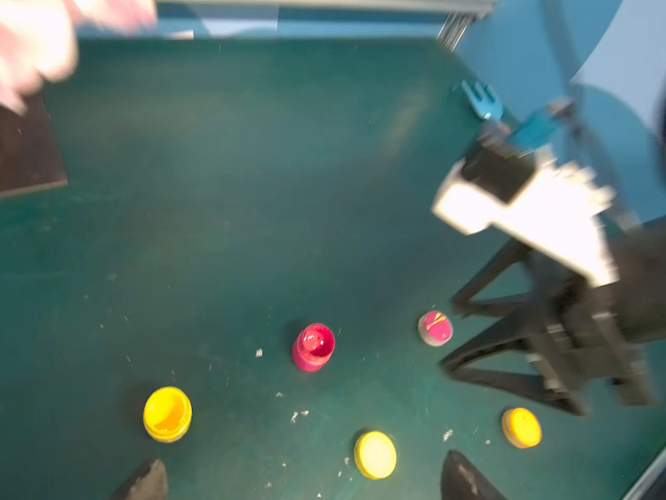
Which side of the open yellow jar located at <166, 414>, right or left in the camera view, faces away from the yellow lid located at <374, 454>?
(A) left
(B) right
(A)
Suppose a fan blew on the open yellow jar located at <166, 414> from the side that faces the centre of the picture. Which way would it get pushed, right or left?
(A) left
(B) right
(A)
